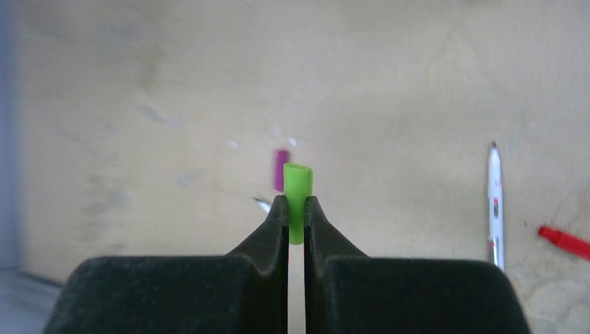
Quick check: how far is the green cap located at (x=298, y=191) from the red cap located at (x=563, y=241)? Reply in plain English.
My estimate is 22.2 cm.
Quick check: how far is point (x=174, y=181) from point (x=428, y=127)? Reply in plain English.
My estimate is 30.2 cm.
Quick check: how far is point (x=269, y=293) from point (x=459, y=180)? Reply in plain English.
My estimate is 25.2 cm.
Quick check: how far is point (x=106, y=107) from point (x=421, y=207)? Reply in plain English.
My estimate is 43.0 cm.
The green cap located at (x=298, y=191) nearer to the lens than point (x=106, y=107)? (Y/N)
Y
